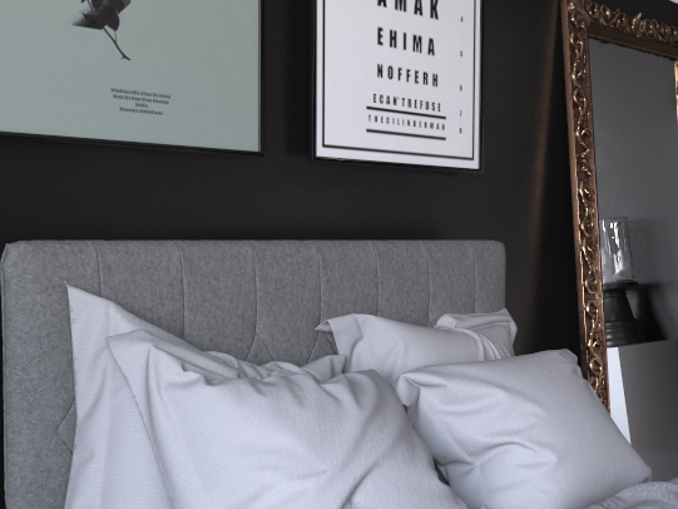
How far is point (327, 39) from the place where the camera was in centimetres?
313

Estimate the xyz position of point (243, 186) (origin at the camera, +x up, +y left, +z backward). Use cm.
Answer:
(18, 25, -298)

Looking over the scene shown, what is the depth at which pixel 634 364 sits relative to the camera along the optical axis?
4.25m

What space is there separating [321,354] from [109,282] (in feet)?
2.26

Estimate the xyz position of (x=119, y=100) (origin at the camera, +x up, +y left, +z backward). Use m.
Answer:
(0.36, 0.51, -2.63)

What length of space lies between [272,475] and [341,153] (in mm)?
1261

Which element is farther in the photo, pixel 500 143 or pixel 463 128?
pixel 500 143

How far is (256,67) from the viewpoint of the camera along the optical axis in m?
2.93

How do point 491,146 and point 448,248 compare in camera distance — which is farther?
point 491,146

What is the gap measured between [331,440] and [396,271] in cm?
102

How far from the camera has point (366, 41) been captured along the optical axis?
3.24 metres

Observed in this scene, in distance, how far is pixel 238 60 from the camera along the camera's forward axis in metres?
2.89

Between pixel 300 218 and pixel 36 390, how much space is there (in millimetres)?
1017

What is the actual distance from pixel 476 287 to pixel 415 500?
1.28 m

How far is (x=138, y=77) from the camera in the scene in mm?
2664

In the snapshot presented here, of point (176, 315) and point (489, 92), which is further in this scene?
point (489, 92)

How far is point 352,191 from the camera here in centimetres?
329

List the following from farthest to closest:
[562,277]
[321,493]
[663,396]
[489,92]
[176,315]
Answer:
[663,396], [562,277], [489,92], [176,315], [321,493]

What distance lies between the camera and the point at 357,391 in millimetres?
2471

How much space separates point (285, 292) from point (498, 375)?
583mm

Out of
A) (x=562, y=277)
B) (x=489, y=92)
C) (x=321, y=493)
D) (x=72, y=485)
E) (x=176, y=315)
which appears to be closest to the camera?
(x=321, y=493)

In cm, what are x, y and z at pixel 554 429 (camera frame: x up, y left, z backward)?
(-43, -53, -272)

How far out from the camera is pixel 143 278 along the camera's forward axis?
8.34 ft
